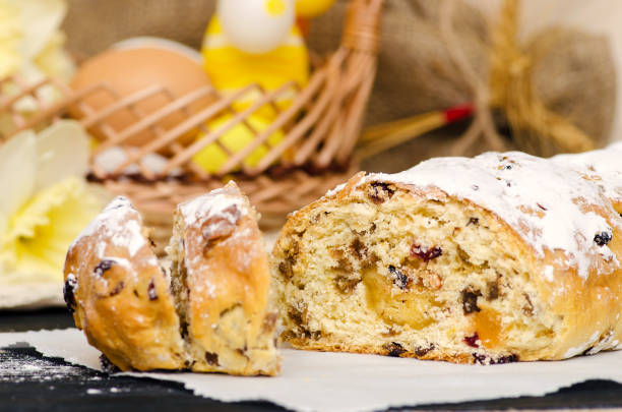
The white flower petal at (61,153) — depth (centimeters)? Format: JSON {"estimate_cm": 41.0}
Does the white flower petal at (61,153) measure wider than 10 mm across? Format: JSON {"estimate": true}
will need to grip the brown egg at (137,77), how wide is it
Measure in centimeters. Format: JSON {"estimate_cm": 3.9}
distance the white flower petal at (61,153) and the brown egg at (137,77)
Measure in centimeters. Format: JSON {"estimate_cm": 6.4}
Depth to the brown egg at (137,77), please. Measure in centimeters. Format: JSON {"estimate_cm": 46.4}
